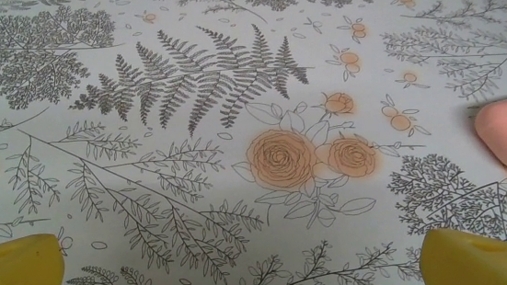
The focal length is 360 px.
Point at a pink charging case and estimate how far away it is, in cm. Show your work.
Location: (500, 123)
Edges: (500, 101), (500, 160)
Size in the image = 160 - 101 = 59 px
Actual size: about 3.4 cm
Depth = focal length * actual size / size in the image = 360 * 3.4 / 59 = 20.7 cm
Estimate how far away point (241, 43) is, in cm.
26.7
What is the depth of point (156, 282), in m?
0.17
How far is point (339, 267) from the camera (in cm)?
17.1
